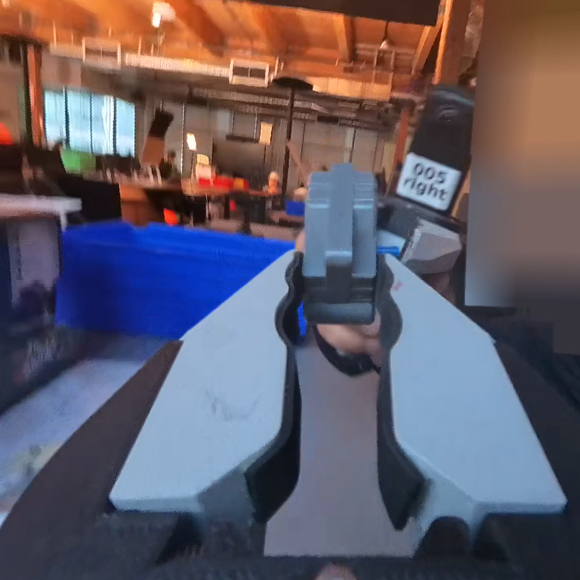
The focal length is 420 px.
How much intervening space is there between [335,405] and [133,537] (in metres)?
0.328

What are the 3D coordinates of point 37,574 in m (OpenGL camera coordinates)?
(-0.032, -0.037, -0.059)

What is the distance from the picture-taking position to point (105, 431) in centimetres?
7.8

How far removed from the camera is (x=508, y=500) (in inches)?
2.33

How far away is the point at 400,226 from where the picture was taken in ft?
0.868

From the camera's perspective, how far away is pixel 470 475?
6.3 cm

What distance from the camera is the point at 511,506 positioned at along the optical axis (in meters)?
0.059

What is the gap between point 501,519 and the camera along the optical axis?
0.057 metres

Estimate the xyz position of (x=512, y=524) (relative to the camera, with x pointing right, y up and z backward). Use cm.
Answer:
(3.2, -3.4, -5.6)

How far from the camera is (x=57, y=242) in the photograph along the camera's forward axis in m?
0.360

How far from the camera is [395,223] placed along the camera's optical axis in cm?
26.5
